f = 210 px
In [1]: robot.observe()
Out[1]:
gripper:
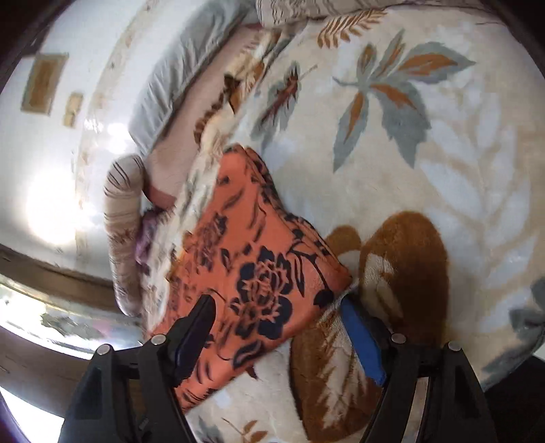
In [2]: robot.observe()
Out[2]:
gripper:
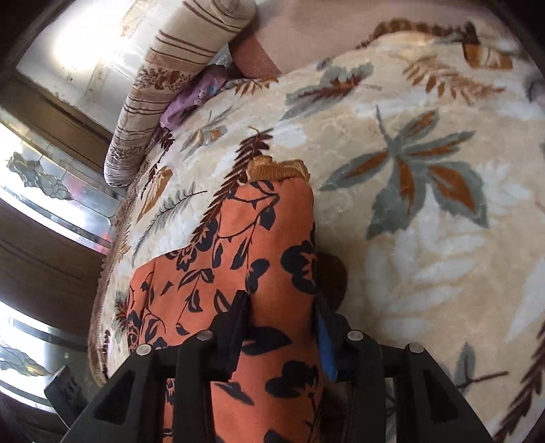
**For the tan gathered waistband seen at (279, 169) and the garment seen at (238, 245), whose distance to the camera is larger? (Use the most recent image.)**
The tan gathered waistband.

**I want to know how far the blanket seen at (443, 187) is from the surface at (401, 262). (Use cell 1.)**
~45 mm.

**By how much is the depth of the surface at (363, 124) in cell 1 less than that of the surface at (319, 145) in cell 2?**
73 mm.

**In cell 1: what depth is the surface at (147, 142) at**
~485 mm.

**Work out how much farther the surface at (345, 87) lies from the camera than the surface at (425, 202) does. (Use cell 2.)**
~95 mm.

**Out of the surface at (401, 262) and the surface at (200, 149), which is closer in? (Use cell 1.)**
The surface at (401, 262).

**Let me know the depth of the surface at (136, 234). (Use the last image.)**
~387 mm.

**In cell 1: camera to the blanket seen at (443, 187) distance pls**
~78 mm.

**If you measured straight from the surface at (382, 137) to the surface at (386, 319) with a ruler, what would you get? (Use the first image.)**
~110 mm.

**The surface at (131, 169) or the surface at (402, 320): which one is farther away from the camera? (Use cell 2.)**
The surface at (131, 169).

